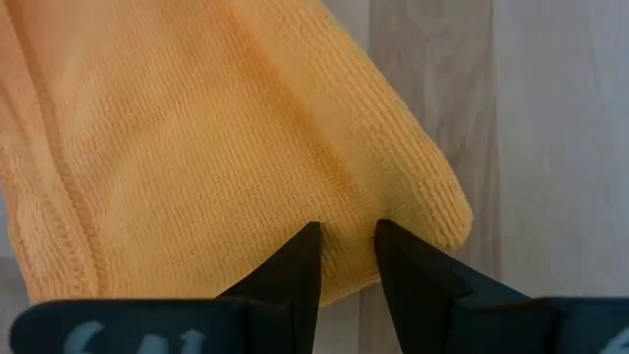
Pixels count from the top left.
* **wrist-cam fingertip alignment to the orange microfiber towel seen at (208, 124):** left 51 millimeters; up 35 millimeters
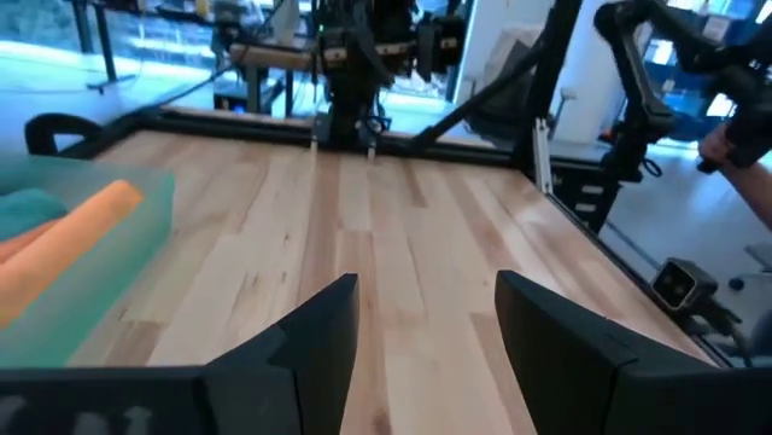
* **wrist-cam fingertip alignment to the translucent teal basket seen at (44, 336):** left 225 millimeters; down 93 millimeters
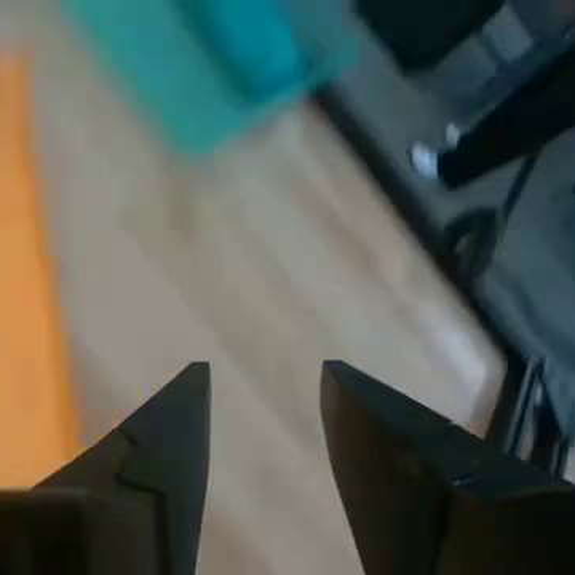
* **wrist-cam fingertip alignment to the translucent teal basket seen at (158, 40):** left 52 millimeters; up 94 millimeters
